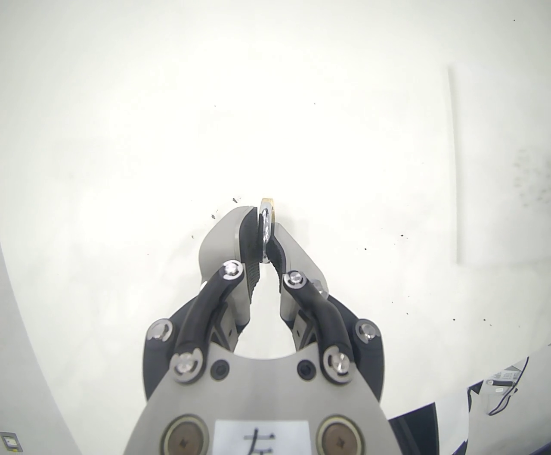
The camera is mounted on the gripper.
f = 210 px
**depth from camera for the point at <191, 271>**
Roughly 18 cm

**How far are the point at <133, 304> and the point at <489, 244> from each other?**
Roughly 35 cm

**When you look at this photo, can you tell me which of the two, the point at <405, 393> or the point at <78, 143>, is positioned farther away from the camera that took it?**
The point at <405, 393>

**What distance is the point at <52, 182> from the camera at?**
Roughly 17 cm

